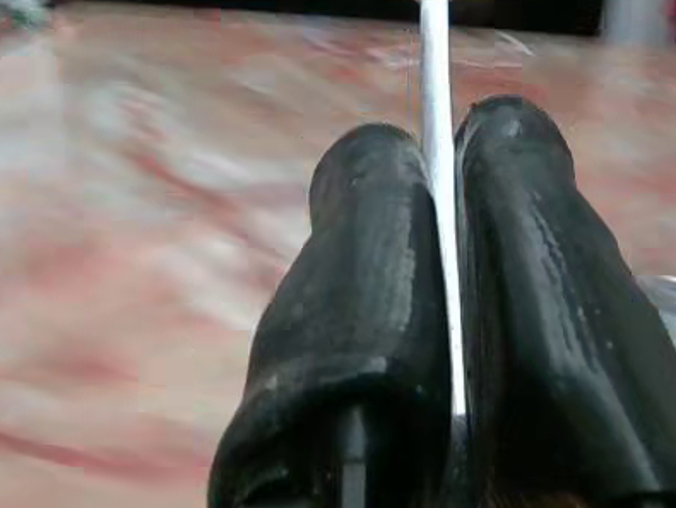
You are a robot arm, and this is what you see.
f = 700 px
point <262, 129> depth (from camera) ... 54.4 centimetres.
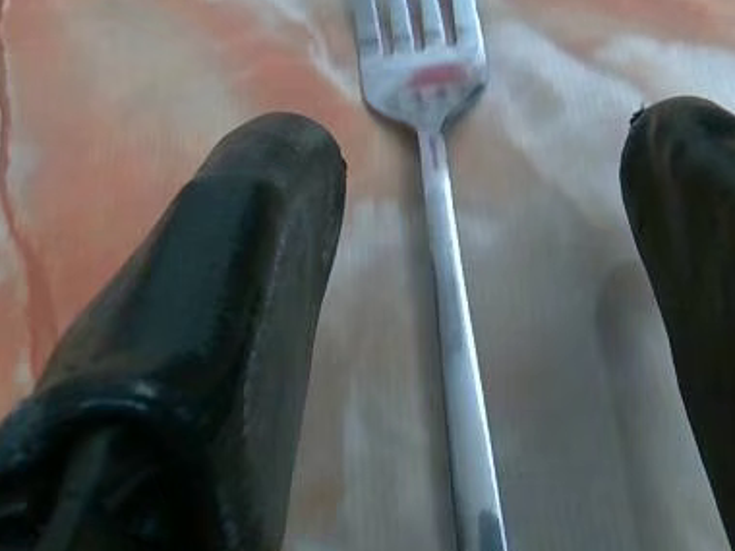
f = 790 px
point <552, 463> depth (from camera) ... 10.2 centimetres.
